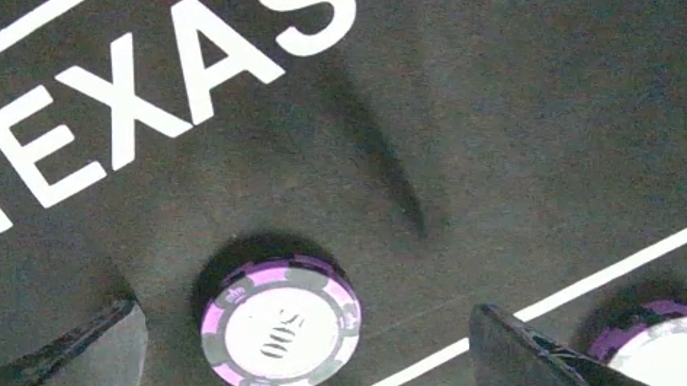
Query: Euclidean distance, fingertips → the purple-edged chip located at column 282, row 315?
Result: 0.3 inches.
